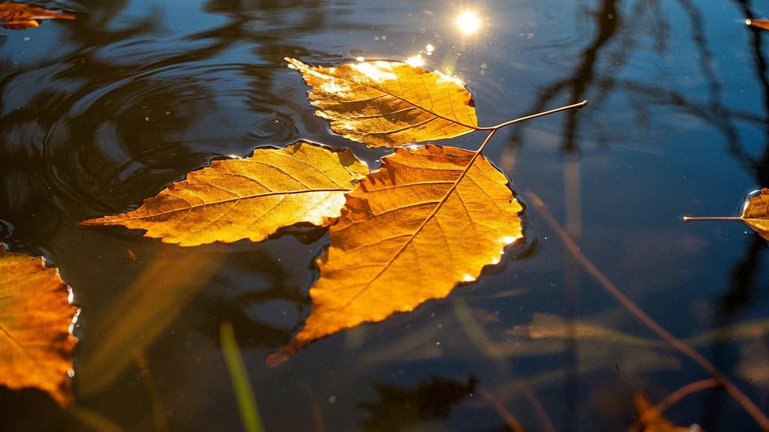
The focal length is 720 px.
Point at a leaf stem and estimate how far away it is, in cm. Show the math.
Position in the image: (534, 116)
Endpoints: (476, 130), (586, 102)
Apparent size = √((586 − 476)² + (130 − 102)²) = 114 px
True size ≈ 2.7 cm
Distance from the camera = focal length × true size / apparent size = 720 × 2.7 / 114 = 17.1 cm
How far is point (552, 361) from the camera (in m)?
0.12
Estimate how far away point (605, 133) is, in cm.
16.9
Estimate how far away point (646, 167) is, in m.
0.16
